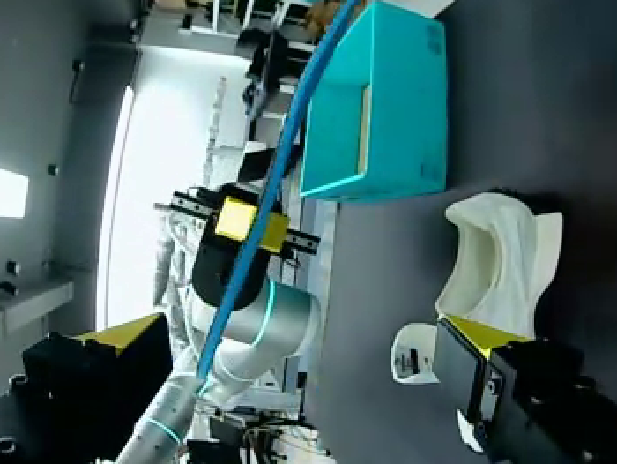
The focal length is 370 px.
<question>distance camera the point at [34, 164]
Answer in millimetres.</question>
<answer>3523mm.</answer>
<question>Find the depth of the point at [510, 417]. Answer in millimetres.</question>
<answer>64mm.</answer>
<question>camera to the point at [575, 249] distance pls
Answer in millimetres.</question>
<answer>304mm.</answer>
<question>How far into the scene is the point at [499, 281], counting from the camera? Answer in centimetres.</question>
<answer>30.9cm.</answer>
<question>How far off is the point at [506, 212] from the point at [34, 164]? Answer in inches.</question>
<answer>188.5in.</answer>
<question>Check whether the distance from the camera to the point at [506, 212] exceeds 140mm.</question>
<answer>Yes.</answer>
